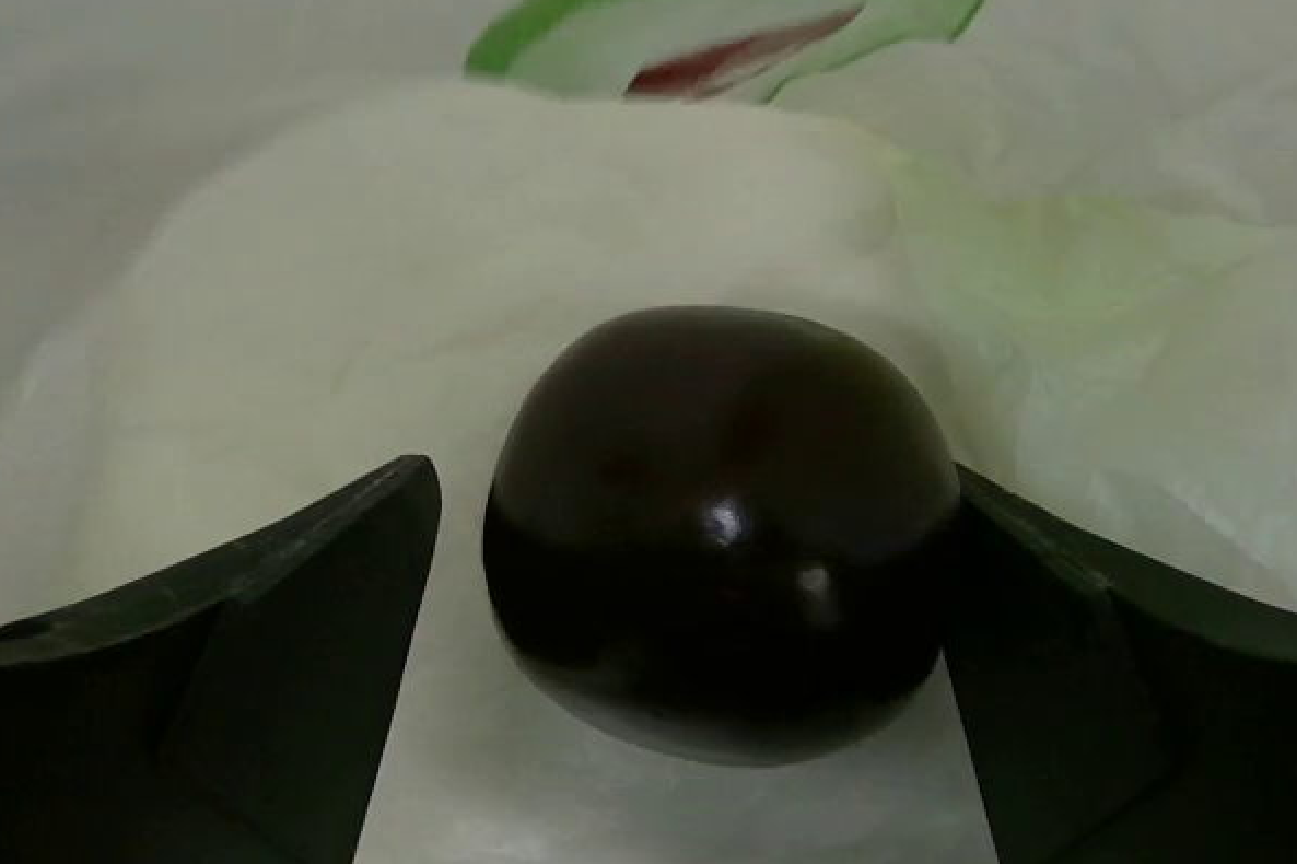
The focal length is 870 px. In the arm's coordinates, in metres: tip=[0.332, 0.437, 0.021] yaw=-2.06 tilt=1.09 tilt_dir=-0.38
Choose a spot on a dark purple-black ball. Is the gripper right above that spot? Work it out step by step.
Dark purple-black ball: at (720, 512)
Spot straight below the gripper: (672, 475)
Offset right in the picture: about 0.015 m
Offset up in the picture: about -0.008 m
Picture right, in the arm's axes = (cos(yaw), sin(yaw)) = (cos(-2.06), sin(-2.06)) = (-0.470, -0.883)
Picture up, in the arm's axes = (-sin(yaw), cos(yaw)) = (0.883, -0.470)
Move = offset right * picture right + offset up * picture up = 0.015 * (-0.470, -0.883) + (-0.008) * (0.883, -0.470) = (-0.014, -0.009) m
Target = tip + move = (0.332, 0.437) + (-0.014, -0.009) = (0.318, 0.428) m
Distance to move = sqrt((-0.014)^2 + (-0.009)^2) = 0.017 m
Lined up (within 0.02 m)? 0.017 < 0.02, so yes
